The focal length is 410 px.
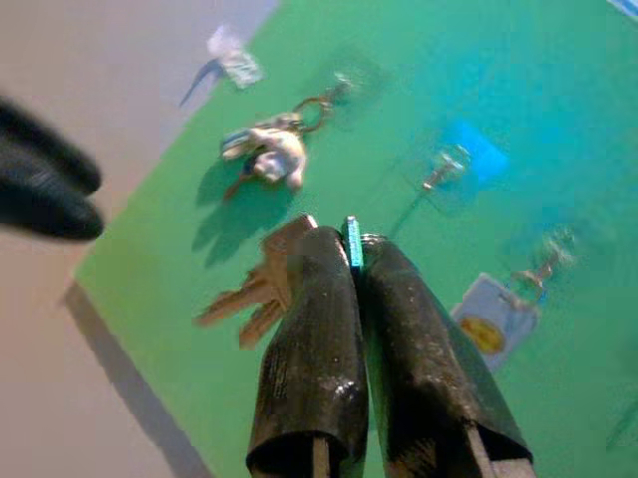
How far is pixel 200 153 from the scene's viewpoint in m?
0.336

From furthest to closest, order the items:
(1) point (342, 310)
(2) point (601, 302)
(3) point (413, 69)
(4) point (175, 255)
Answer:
(4) point (175, 255) → (3) point (413, 69) → (2) point (601, 302) → (1) point (342, 310)

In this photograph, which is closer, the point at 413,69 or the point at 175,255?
the point at 413,69

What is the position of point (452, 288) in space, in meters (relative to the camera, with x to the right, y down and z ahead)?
(0.087, 0.036, 0.264)

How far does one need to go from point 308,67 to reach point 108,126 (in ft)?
0.690

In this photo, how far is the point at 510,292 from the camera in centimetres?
25.2

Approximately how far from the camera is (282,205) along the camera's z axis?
12.08 inches

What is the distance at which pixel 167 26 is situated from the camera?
36.6 centimetres

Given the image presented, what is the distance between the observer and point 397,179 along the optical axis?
11.04 inches

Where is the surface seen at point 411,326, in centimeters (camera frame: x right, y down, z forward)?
(1.5, 1.5, 6.4)

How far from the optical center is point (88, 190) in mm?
198

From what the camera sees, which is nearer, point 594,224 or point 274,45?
point 594,224

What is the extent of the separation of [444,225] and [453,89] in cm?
9.4

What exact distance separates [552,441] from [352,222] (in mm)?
237

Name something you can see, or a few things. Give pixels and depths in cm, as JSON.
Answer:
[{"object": "keys", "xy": [253, 290], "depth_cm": 13.2}]

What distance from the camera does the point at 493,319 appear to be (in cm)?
24.8

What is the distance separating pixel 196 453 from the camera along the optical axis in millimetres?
322
